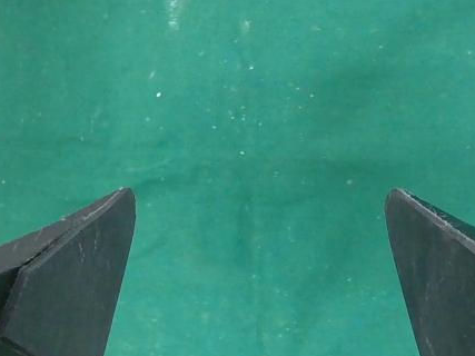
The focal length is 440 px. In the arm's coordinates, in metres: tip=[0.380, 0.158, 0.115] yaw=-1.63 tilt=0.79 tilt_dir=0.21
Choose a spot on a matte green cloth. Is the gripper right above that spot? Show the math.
Matte green cloth: pixel (364, 36)
Spot straight below the gripper: (307, 159)
Offset right in the image ≈ 0.029 m
Offset up in the image ≈ 0.067 m
Image right, in the arm's axes = (cos(yaw), sin(yaw)) = (cos(-1.63), sin(-1.63)) = (-0.059, -0.998)
Image up, in the arm's axes = (-sin(yaw), cos(yaw)) = (0.998, -0.059)
Move = offset right · image right + offset up · image up = 0.029 · (-0.059, -0.998) + 0.067 · (0.998, -0.059) = (0.065, -0.033) m
Target = tip + move = (0.380, 0.158) + (0.065, -0.033) = (0.445, 0.125) m
Length of the move = √(0.065² + (-0.033)²) = 0.073 m
Lined up (within 0.02 m)? 0.073 ≥ 0.02, so no
